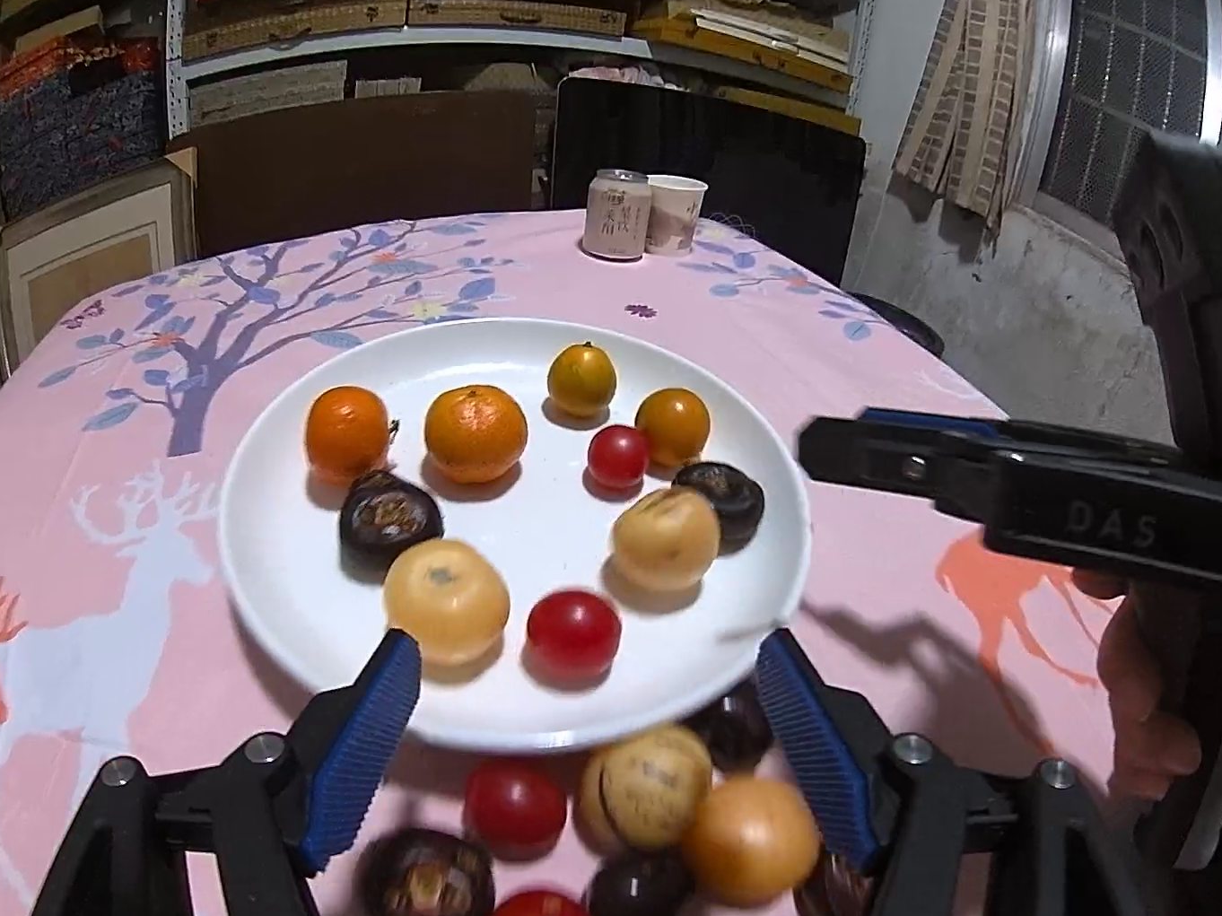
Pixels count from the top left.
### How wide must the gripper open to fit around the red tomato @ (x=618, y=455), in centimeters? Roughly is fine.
3 centimetres

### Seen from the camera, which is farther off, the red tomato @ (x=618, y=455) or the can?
The can

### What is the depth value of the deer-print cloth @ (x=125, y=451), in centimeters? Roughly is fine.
25 centimetres

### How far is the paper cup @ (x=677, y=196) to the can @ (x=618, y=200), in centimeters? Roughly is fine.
7 centimetres

